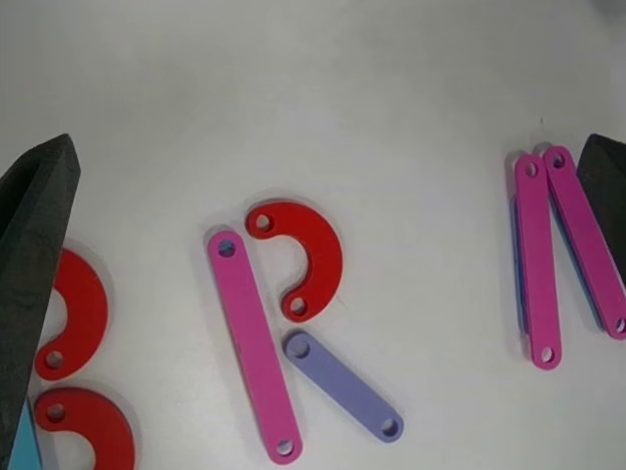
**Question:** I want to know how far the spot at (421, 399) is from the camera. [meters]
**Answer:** 0.395 meters

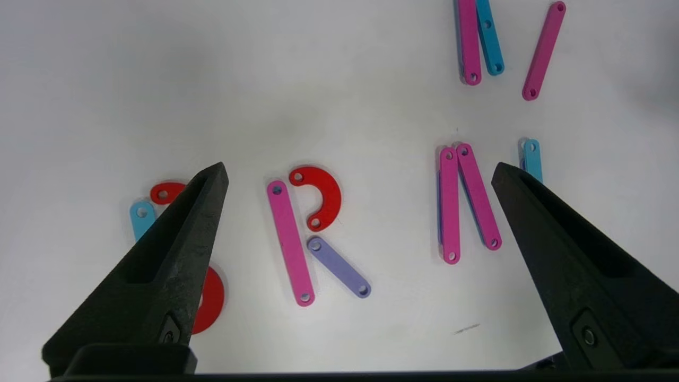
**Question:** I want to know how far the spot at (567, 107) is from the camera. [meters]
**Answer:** 0.426 meters

